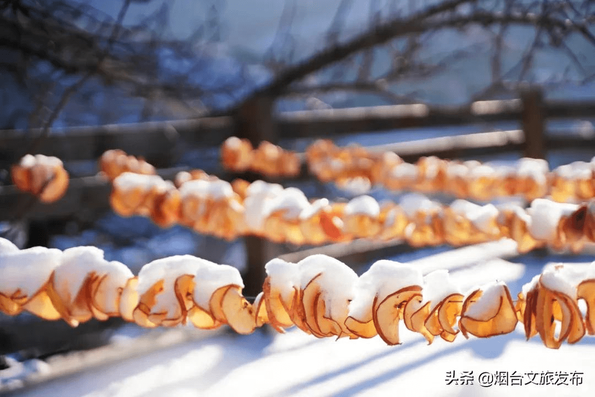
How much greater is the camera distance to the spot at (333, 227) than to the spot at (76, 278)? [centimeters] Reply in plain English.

24.7 centimeters farther.

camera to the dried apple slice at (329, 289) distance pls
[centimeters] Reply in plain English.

Somewhere near 76.0 centimeters.

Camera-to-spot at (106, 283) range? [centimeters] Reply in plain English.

Estimated at 80.7 centimeters.

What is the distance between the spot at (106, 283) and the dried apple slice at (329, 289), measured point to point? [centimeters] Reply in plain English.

About 21.5 centimeters, straight-line.

